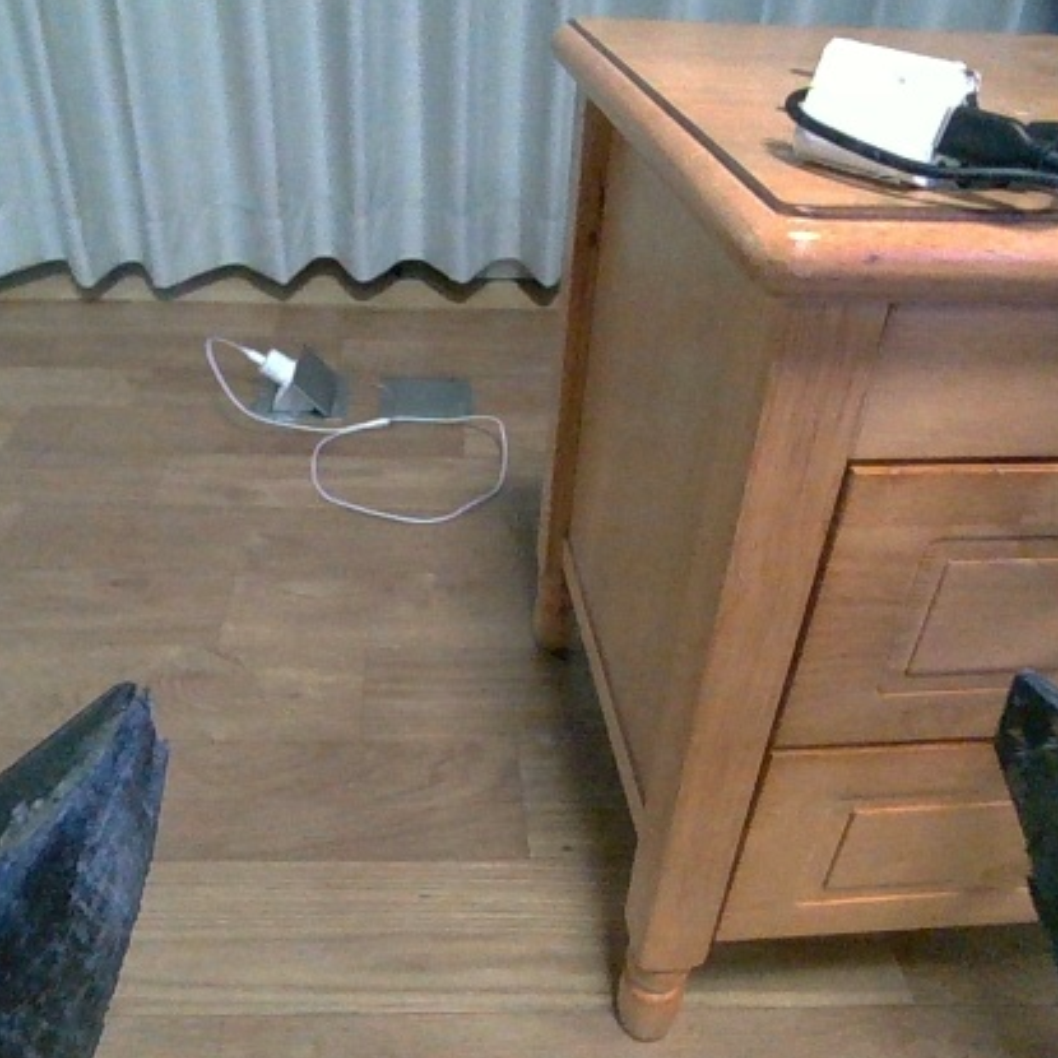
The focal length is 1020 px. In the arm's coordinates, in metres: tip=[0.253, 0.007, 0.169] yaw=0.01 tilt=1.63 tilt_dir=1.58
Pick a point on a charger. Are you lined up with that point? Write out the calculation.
Charger: pixel (891, 95)
Where the gripper would land if lowered straight down: below the picture
Error right in the picture ≈ 0.124 m
Error up in the picture ≈ 0.263 m
Picture right, in the arm's axes = (cos(yaw), sin(yaw)) = (cos(0.01), sin(0.01)) = (1.000, 0.010)
Picture up, in the arm's axes = (-sin(yaw), cos(yaw)) = (-0.010, 1.000)
Move = error right × picture right + error up × picture up = 0.124 × (1.000, 0.010) + 0.263 × (-0.010, 1.000) = (0.121, 0.264) m
Goal = tip + move = (0.253, 0.007) + (0.121, 0.264) = (0.374, 0.271) m
Distance to move = √(0.121² + 0.264²) = 0.290 m
Lined up (within 0.02 m)? 0.290 ≥ 0.02, so no
